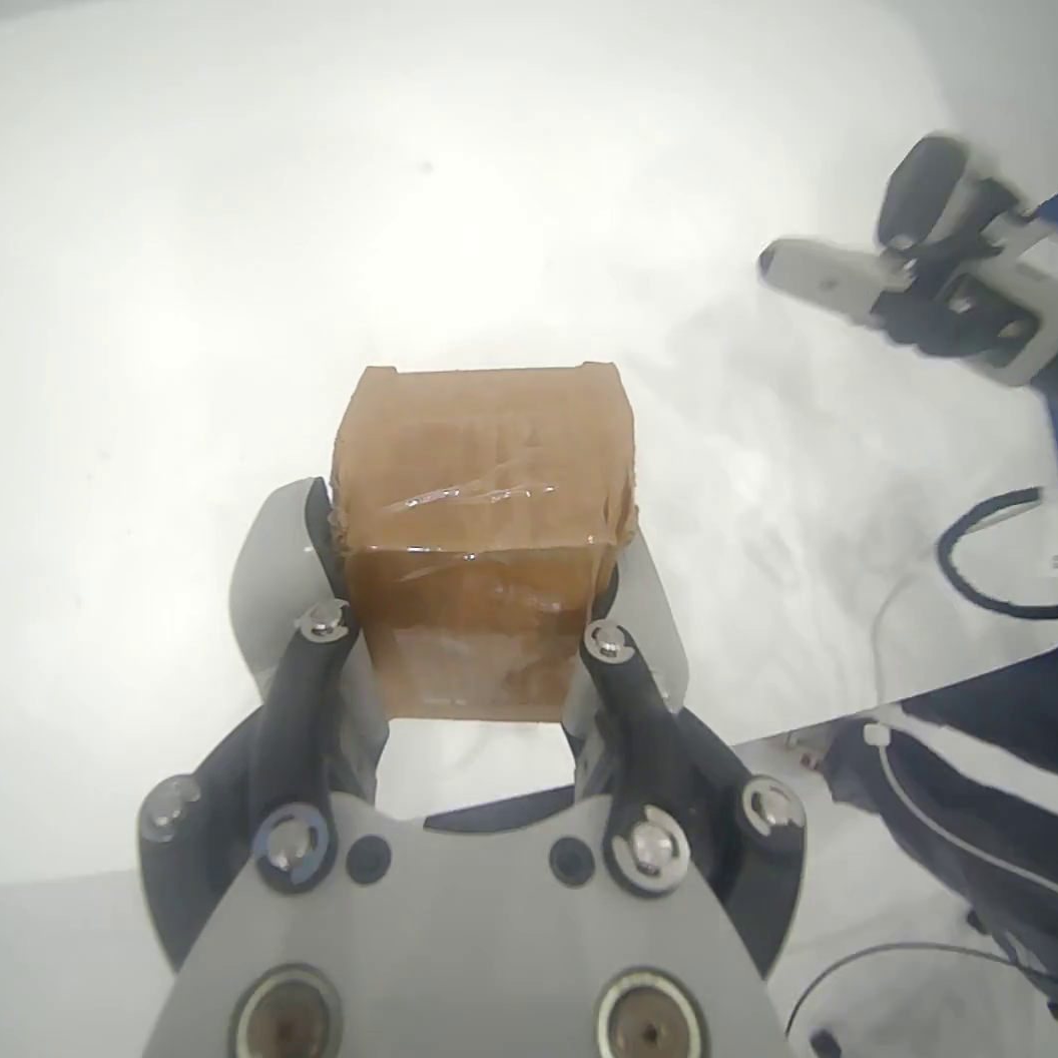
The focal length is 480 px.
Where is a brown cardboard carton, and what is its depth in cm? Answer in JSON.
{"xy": [483, 494], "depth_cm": 10.3}
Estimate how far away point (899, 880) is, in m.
0.953
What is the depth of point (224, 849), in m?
0.068
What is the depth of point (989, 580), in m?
0.335
